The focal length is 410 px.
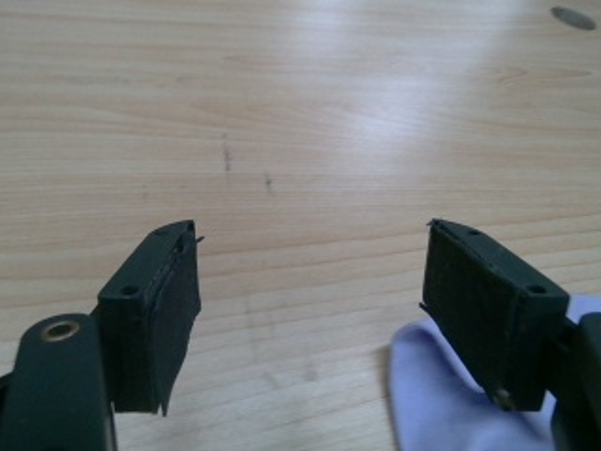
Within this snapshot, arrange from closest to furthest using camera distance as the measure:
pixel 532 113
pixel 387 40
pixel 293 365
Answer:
pixel 293 365
pixel 532 113
pixel 387 40

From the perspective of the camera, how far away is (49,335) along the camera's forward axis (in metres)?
0.06

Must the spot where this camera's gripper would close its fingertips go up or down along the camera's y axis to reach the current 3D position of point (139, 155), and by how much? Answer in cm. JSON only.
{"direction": "up", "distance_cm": 4.5}

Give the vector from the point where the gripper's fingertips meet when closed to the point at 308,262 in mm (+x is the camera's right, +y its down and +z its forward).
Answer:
(2, 10, 80)

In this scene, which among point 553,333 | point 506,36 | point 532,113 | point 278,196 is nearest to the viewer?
point 553,333

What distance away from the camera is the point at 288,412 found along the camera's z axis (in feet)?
0.50

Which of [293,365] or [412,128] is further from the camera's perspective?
[412,128]

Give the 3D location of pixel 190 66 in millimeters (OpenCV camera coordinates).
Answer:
(-74, -106, 267)

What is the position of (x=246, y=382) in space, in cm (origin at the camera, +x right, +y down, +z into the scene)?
(-2.1, 6.0, 15.4)

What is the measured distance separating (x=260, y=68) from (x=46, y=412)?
0.882 feet

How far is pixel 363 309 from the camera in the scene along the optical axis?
0.18 metres

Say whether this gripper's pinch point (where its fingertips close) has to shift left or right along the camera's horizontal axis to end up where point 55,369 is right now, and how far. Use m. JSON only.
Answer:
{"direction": "left", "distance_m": 0.036}

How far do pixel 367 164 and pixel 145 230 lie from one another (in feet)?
0.43

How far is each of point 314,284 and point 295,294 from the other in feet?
0.03

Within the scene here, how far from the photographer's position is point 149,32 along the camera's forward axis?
0.28 metres

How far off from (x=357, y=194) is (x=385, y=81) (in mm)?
121

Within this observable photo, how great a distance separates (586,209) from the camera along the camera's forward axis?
260 mm

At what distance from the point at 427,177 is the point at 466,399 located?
0.427ft

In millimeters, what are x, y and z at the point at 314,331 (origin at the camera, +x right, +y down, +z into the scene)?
(6, 45, 173)

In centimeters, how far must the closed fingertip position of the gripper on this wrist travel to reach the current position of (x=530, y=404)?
6.0

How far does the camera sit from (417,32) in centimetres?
36.2

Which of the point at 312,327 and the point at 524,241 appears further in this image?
the point at 524,241

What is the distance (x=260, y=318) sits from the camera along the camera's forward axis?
171 mm

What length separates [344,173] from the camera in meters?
0.23

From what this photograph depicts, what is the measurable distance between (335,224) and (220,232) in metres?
0.06

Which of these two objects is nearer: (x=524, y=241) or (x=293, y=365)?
(x=293, y=365)

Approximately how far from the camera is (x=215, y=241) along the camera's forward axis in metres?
0.19
